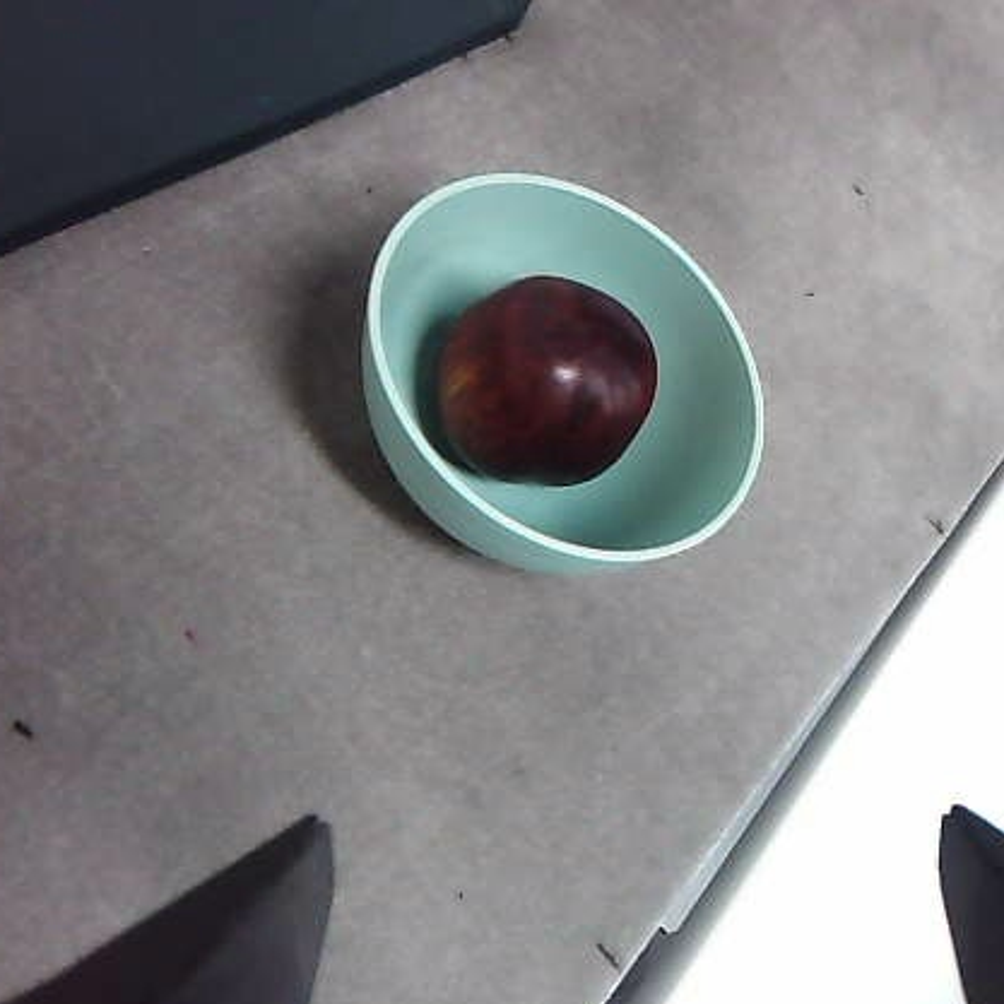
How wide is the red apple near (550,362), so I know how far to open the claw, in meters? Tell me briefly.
The estimated width of the red apple near (550,362) is 0.061 m.
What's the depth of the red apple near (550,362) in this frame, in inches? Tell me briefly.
The red apple near (550,362) sits 11.5 in from the camera.
